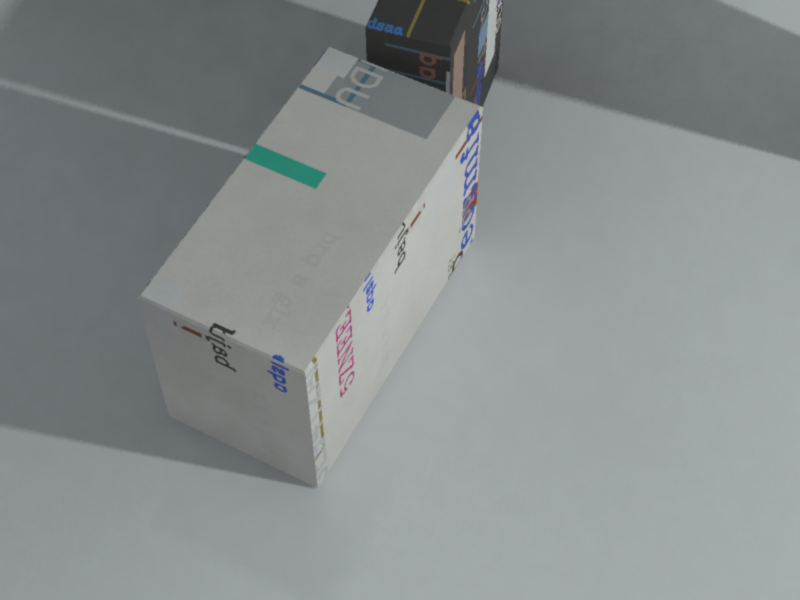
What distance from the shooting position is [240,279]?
0.46 meters

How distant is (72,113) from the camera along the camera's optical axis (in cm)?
60.3

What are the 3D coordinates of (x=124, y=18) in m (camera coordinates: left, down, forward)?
(0.118, -0.120, 0.632)

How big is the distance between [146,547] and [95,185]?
6.22 inches

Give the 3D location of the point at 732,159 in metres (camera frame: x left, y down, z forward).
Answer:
(-0.132, -0.056, 0.588)

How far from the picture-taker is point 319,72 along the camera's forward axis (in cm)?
51.2

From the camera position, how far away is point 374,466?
0.51 m

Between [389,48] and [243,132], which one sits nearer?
[389,48]

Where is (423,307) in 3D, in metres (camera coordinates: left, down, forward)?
(-0.009, 0.003, 0.539)

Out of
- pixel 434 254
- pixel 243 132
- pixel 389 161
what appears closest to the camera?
pixel 389 161

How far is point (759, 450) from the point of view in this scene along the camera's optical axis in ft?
1.69

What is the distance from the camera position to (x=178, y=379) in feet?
1.62

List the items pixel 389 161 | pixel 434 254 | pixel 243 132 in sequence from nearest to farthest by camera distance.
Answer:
pixel 389 161 < pixel 434 254 < pixel 243 132

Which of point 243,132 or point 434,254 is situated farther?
point 243,132

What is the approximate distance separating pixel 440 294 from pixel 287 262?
3.92 inches

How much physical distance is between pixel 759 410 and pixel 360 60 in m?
0.19

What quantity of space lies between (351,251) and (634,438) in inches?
4.97

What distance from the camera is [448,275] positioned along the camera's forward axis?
1.814ft

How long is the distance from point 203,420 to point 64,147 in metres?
0.15

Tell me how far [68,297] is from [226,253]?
0.356ft

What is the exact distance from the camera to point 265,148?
49.3 centimetres

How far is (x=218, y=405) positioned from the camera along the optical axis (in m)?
0.49

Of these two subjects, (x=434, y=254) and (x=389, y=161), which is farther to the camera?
(x=434, y=254)
